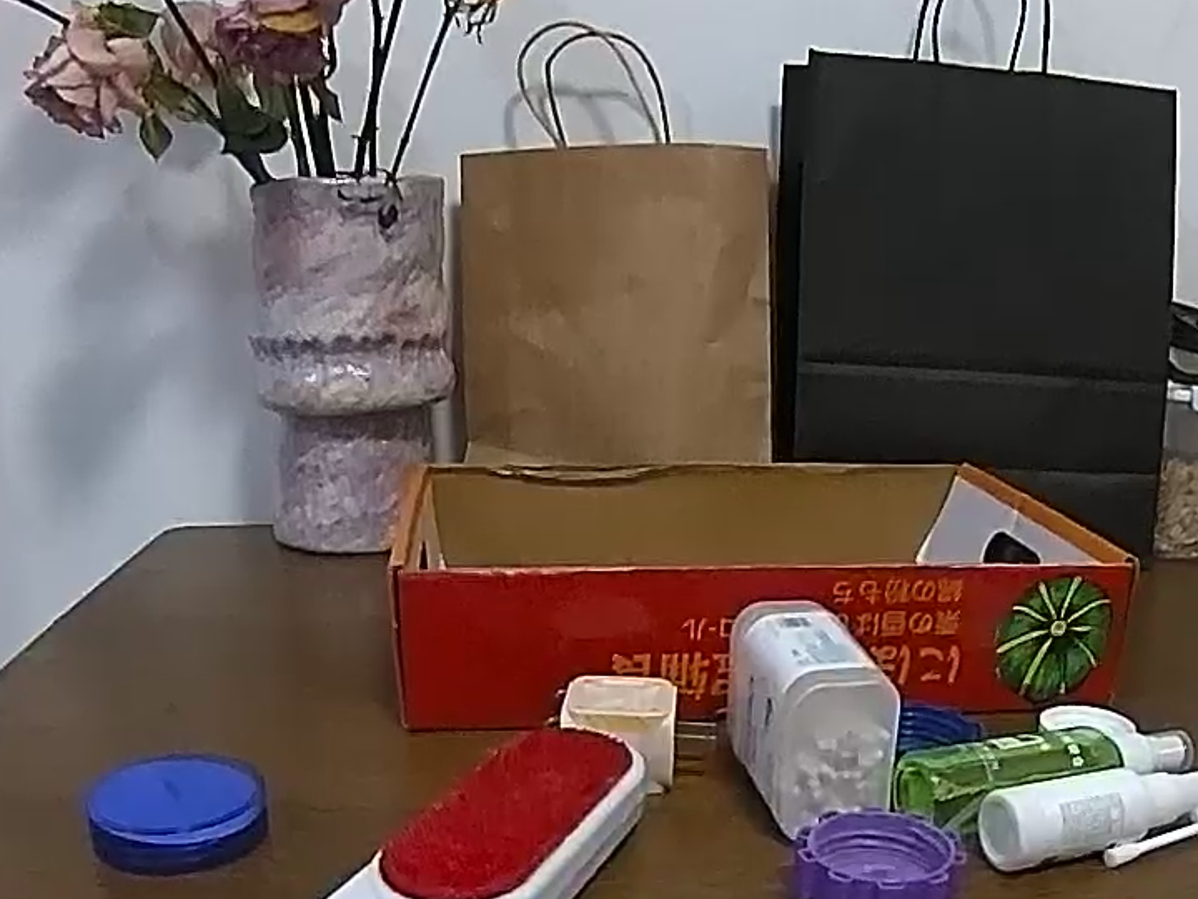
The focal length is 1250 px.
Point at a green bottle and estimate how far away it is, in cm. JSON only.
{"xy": [940, 784], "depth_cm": 41.8}
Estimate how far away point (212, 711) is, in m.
0.531
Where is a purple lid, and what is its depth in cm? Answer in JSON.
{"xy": [866, 868], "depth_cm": 37.9}
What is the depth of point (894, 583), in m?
0.516
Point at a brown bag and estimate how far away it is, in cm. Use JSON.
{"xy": [608, 267], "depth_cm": 78.2}
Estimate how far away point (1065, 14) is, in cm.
79.5
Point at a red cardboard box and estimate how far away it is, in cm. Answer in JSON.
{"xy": [912, 575], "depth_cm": 51.6}
